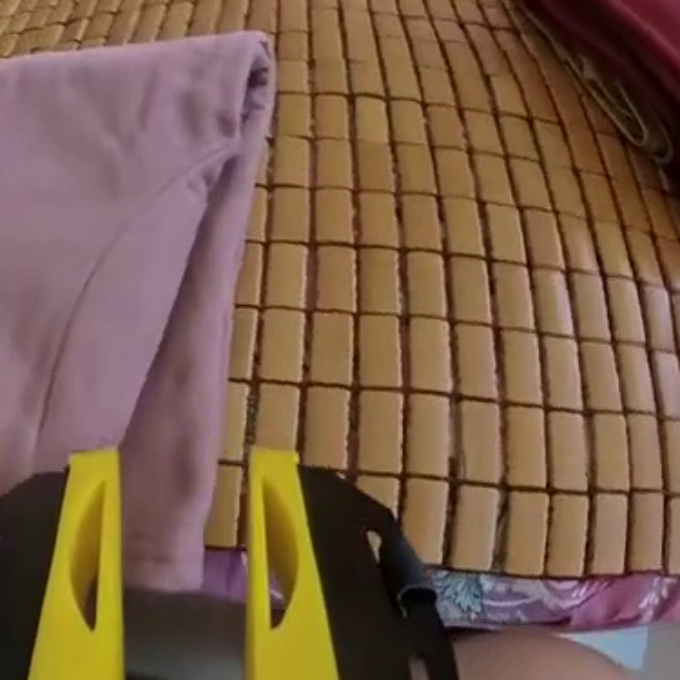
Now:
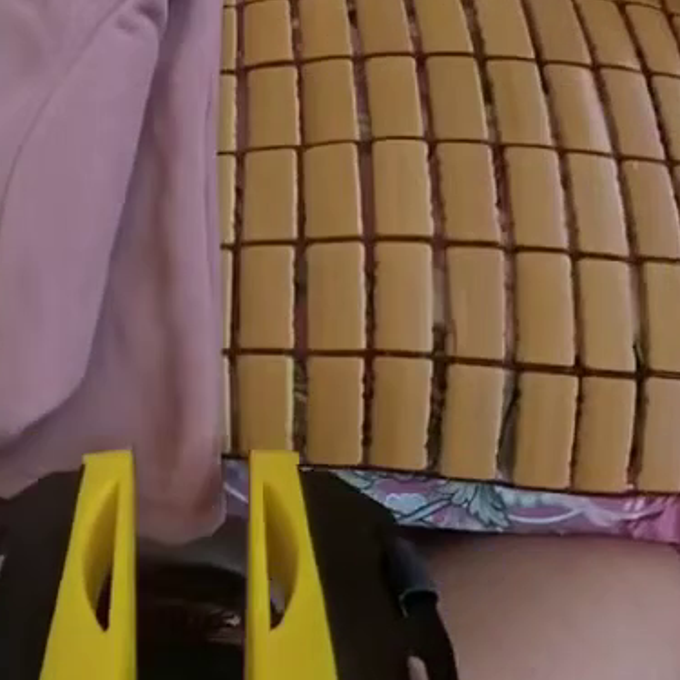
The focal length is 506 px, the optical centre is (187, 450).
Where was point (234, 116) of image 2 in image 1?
[303, 280]
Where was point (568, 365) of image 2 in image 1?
[540, 486]
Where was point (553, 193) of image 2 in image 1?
[531, 364]
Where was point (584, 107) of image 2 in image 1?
[557, 301]
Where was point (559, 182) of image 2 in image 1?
[537, 356]
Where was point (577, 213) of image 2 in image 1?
[549, 378]
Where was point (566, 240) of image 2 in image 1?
[540, 398]
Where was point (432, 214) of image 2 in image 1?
[448, 375]
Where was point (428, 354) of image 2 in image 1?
[442, 477]
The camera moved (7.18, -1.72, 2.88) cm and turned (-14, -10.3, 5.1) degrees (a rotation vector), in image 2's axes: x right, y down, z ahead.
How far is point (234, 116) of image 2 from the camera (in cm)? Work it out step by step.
Same point in image 1: (303, 280)
Lens distortion: too large to triangulate
Depth by eye ≈ 17.9 cm
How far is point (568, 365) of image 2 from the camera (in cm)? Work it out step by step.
Same point in image 1: (540, 486)
Lens distortion: too large to triangulate
Depth by eye ≈ 14.1 cm
